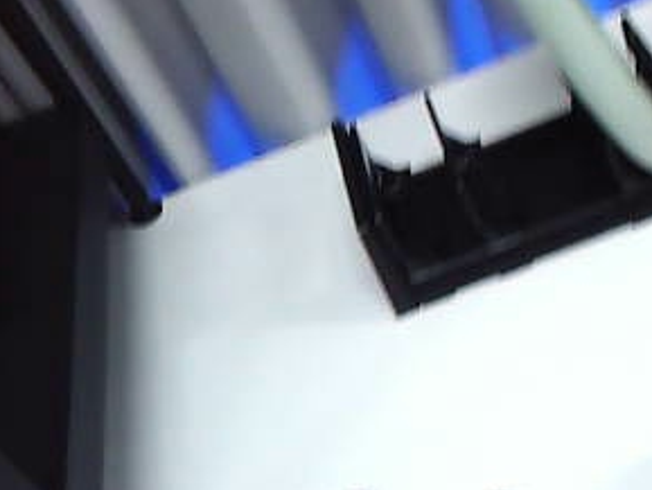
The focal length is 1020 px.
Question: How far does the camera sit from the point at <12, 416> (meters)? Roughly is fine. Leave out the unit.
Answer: 0.57

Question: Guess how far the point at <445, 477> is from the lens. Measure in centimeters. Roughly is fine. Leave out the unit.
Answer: 57

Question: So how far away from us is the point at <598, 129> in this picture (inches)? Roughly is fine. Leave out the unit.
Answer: 25

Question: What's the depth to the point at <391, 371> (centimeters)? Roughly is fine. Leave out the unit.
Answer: 65

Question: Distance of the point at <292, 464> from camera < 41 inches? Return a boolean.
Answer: true

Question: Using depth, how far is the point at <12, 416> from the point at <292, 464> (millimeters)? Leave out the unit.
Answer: 161

